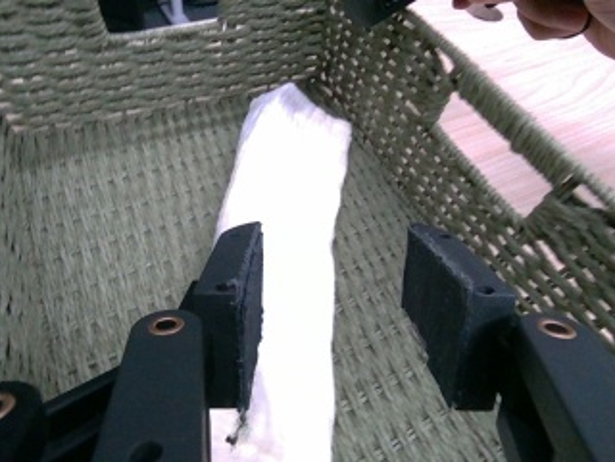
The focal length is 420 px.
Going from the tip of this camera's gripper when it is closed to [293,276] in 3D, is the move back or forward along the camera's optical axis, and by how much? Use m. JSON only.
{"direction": "forward", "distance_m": 0.133}

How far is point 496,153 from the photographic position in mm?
372

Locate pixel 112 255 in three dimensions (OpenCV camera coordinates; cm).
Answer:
(-12.5, 1.5, 26.3)

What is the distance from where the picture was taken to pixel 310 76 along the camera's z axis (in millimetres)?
379

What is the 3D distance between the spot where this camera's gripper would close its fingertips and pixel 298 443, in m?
0.128

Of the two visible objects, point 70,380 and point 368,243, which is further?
point 368,243

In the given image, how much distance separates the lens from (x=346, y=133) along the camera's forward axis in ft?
1.100

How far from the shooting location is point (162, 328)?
0.070 metres

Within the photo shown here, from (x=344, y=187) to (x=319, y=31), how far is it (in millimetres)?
140

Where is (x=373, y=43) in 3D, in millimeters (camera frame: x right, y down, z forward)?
(46, -132, 294)

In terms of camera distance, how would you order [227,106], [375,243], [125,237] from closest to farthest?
1. [125,237]
2. [375,243]
3. [227,106]

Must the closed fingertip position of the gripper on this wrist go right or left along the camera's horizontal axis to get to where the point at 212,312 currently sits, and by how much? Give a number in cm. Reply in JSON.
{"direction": "left", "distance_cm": 2.4}

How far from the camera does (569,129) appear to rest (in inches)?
16.06

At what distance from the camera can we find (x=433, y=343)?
3.48 inches

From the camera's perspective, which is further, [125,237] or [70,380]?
[125,237]

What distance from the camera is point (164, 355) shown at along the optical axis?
0.202ft

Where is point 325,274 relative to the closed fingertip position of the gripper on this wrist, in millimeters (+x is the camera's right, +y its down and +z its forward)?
(4, 19, 143)

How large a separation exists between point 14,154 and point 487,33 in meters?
0.507

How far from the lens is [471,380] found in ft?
0.257

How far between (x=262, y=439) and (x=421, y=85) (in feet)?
0.728

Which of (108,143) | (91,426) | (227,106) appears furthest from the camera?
(227,106)

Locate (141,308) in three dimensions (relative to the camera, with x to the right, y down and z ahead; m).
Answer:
(-0.099, 0.046, 0.246)

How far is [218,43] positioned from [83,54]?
9.7 centimetres

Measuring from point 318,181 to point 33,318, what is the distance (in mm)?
189

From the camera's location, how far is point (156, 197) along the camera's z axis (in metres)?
0.294

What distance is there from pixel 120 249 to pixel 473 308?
0.801 ft

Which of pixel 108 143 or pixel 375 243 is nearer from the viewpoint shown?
pixel 375 243
